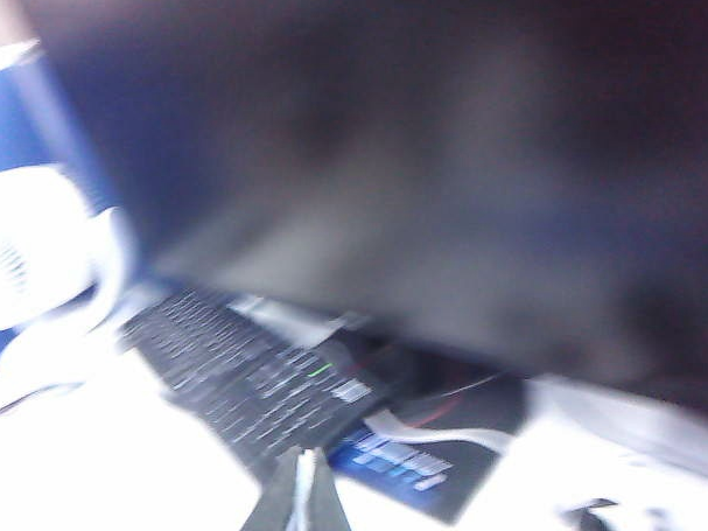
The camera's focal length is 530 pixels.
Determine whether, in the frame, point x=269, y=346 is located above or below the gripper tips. above
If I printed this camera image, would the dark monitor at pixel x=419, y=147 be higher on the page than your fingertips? yes
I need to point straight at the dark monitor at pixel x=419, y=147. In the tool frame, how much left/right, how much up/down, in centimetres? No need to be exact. 4 cm right, then 4 cm down
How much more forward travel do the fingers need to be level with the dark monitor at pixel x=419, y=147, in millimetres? 258 mm
